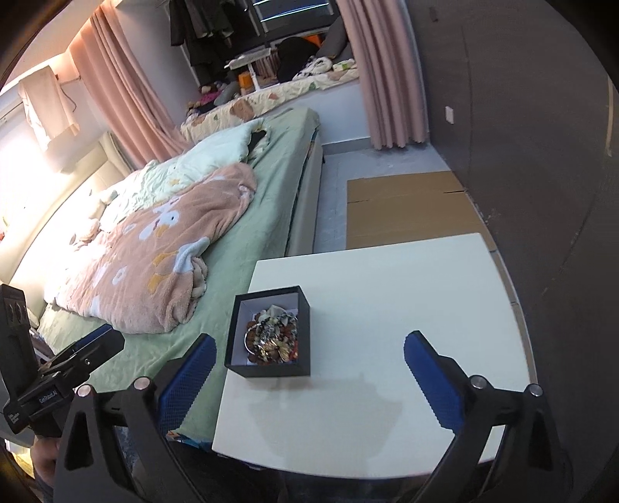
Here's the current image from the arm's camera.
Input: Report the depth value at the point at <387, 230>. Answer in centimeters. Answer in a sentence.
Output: The range from the camera to the point at <387, 230> is 106.1 centimeters.
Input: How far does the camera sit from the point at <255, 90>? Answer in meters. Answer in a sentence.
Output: The z-distance from the camera to the point at <255, 90> is 1.460 meters.
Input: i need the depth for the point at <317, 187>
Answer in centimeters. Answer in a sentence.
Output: The z-distance from the camera to the point at <317, 187> is 122.1 centimeters.
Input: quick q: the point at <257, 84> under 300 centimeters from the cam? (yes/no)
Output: Yes.
